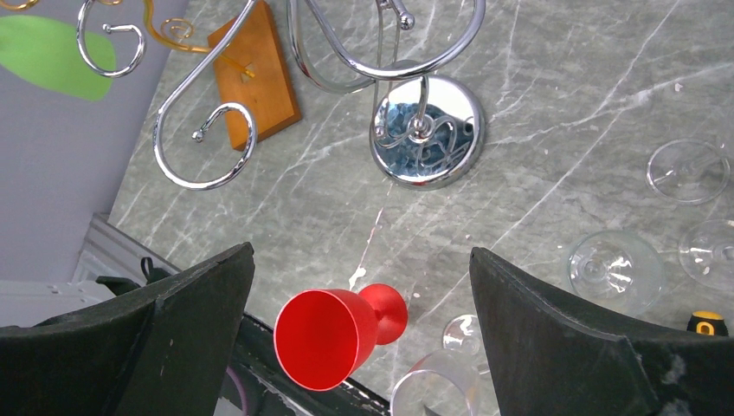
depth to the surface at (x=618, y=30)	415 millimetres
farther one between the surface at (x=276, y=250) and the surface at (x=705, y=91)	The surface at (x=276, y=250)
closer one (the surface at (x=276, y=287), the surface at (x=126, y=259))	The surface at (x=276, y=287)
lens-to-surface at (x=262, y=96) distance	564 millimetres
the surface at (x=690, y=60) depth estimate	386 millimetres
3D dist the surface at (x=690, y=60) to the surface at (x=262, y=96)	527 millimetres
